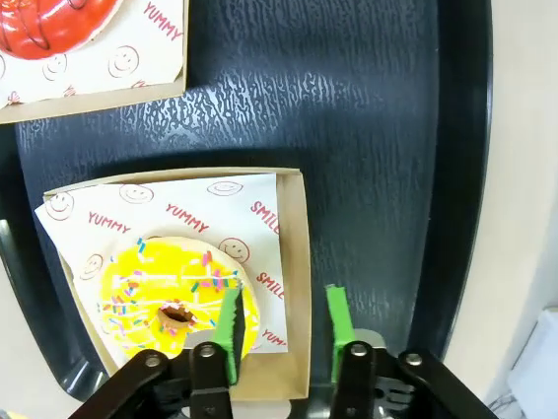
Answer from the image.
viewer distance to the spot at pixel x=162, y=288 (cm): 16.9
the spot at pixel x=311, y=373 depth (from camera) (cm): 23.8
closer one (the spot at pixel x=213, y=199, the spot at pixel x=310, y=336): spot at pixel x=213, y=199
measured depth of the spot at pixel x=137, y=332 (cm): 17.7
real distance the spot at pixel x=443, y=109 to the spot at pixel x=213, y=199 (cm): 12.7
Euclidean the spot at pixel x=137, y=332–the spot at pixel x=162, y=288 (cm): 3.5
